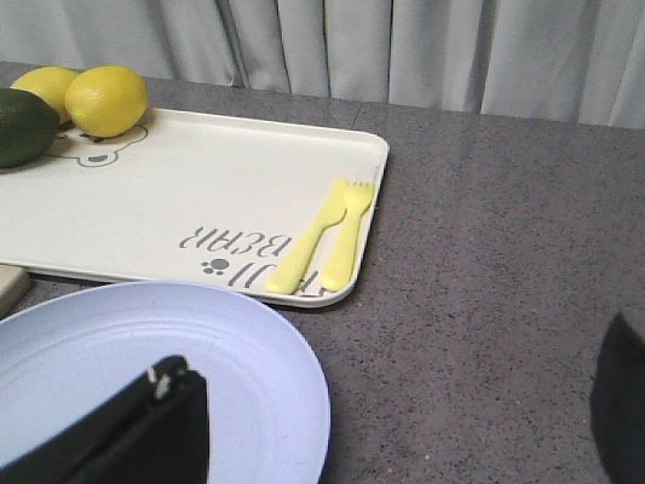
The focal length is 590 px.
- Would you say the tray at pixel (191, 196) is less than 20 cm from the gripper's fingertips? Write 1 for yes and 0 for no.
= 0
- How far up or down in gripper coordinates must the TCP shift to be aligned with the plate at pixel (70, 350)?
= 12.7 cm down
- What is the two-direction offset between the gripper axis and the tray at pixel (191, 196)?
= 17.5 cm left, 8.6 cm down
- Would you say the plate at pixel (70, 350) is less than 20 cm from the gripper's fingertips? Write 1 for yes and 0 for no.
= 0
